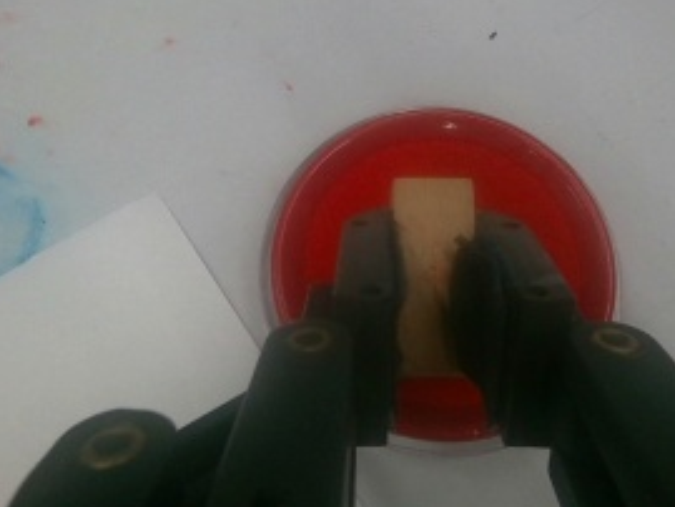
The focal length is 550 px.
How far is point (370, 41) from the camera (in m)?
0.157
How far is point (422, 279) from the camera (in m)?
0.097
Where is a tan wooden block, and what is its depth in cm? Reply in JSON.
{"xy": [432, 207], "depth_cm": 9.7}
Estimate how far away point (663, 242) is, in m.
0.141
